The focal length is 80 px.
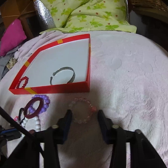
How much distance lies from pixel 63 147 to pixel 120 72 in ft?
0.62

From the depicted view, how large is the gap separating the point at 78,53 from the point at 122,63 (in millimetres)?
137

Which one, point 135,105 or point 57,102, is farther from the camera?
point 57,102

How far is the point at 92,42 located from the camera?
291 millimetres

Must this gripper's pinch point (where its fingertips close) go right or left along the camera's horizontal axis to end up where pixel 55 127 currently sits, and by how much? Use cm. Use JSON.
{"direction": "left", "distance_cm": 3.2}

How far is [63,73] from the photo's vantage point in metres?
0.19

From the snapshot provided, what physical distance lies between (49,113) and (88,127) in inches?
3.11

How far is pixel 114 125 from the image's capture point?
75 mm

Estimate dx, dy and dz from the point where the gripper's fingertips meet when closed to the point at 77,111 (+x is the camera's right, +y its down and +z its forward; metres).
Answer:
(-0.012, -0.002, 0.003)

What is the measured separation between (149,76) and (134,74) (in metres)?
0.05

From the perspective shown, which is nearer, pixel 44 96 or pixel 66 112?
pixel 66 112

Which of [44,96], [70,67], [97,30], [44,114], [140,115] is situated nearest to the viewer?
[140,115]

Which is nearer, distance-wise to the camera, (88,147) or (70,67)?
(88,147)

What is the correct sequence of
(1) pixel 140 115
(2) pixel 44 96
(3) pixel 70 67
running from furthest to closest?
(3) pixel 70 67 → (2) pixel 44 96 → (1) pixel 140 115

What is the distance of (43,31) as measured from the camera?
0.54 m

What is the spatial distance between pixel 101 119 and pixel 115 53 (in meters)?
0.20

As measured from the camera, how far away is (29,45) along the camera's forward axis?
444 mm

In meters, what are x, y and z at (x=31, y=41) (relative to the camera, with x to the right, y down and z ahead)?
(-0.415, -0.356, 0.470)

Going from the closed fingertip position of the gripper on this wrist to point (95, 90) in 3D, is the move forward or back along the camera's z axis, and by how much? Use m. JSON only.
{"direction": "forward", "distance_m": 0.022}

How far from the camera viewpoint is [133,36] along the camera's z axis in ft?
1.08

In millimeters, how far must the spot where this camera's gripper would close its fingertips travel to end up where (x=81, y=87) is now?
44

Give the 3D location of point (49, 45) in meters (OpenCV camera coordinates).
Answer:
(-0.167, -0.192, 0.330)

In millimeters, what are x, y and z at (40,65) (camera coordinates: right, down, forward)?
(-156, -72, 252)

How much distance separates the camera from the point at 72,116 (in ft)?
0.40

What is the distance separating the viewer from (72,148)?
0.295 ft

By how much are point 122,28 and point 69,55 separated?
1.443 ft

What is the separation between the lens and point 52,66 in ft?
0.73
